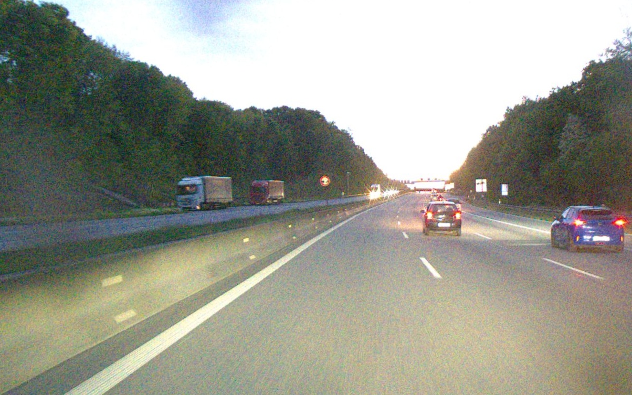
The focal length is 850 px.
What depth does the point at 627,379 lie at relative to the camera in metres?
7.22

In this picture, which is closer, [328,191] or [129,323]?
[129,323]

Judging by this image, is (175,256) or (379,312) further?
(175,256)

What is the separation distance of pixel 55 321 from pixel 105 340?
99 centimetres

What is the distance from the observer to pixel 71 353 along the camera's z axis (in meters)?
8.27

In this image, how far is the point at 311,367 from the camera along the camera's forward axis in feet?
26.0

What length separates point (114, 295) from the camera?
1016 cm

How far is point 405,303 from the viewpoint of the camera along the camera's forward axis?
12789 millimetres

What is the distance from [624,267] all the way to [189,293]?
37.3 feet

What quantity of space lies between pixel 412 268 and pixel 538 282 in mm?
3714

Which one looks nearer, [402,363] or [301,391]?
[301,391]

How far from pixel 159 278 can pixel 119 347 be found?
3.38 metres

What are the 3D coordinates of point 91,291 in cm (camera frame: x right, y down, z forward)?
(-241, 97, 937)

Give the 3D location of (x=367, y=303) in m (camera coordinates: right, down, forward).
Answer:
(0.79, 1.54, 12.89)

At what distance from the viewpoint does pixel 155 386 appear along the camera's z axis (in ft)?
23.4

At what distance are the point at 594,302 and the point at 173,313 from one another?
6380mm

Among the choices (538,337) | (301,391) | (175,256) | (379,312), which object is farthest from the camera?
(175,256)

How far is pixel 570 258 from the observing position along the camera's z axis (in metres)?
23.1

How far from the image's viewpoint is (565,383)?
23.4ft

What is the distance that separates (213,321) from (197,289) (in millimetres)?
3331

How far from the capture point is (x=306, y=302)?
1294 cm

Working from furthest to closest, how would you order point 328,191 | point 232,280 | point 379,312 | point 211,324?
point 328,191, point 232,280, point 379,312, point 211,324

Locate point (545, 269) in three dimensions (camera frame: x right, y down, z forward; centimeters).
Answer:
(527, 160, 1917)
